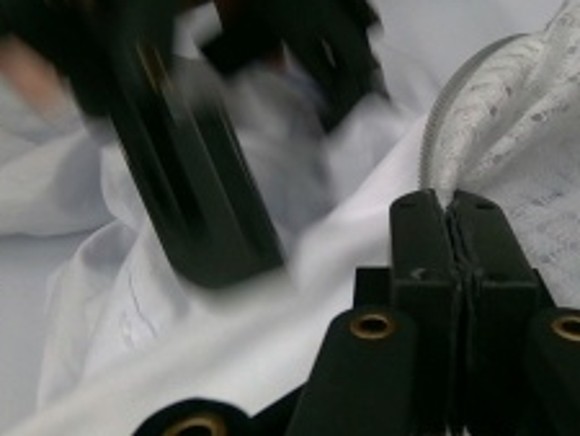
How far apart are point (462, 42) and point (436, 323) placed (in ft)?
0.863

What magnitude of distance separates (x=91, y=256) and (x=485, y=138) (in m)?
0.191

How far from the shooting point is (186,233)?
0.145 metres

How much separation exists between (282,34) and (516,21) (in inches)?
7.62

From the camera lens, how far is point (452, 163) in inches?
5.48

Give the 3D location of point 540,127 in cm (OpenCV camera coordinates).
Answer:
(7.1, -2.6, 15.0)

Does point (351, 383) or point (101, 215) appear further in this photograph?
point (101, 215)

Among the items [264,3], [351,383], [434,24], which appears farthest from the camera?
[434,24]

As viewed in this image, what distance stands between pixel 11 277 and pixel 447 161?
0.735 feet

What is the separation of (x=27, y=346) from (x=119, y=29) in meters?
0.178

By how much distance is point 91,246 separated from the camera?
0.891 ft

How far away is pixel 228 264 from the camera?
0.145 m

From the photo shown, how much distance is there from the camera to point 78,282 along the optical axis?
26.5 cm

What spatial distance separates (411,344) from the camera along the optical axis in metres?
0.066

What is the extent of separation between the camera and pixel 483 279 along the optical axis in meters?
0.074

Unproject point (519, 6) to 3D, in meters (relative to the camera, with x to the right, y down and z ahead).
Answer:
(0.134, -0.124, 0.306)

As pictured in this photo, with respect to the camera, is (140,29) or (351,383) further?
(140,29)

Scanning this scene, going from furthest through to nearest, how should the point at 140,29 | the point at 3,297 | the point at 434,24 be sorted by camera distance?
the point at 434,24 → the point at 3,297 → the point at 140,29

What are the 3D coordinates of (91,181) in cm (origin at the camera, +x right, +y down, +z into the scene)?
(-9.1, -1.7, 28.1)

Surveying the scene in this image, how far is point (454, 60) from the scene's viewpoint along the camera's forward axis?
0.295m

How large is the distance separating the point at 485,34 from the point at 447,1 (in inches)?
1.46

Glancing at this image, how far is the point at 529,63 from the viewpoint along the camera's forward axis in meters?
0.152

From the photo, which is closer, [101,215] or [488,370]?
[488,370]
